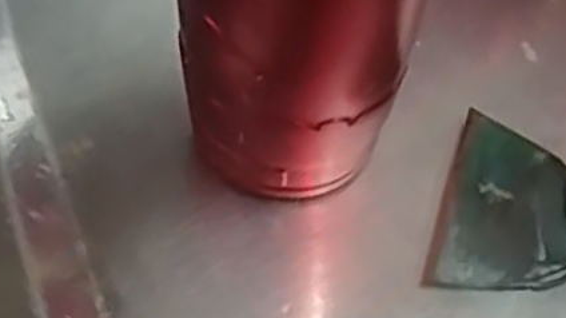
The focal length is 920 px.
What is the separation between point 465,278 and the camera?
1.139ft

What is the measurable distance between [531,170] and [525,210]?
21 millimetres

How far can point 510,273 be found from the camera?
1.140 ft

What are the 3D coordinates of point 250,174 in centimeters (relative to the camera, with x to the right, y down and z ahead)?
(-1.2, 0.6, 35.3)

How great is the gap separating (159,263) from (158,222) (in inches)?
0.84

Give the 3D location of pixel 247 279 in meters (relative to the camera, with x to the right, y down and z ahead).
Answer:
(-0.013, 0.045, 0.347)

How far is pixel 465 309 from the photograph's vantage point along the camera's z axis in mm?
347

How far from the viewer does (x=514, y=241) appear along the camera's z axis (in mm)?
355

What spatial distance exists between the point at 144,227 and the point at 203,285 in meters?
0.036

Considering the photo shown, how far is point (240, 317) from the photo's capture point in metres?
0.336

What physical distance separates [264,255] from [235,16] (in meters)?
0.106

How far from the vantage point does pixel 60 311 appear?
326mm

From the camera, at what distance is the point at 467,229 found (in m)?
0.359

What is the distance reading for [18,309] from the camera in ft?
1.074

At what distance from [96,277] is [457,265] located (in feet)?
0.441

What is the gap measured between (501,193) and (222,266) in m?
0.115

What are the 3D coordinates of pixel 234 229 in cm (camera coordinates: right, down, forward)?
(-1.9, 2.7, 36.3)

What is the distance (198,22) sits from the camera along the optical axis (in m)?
0.302
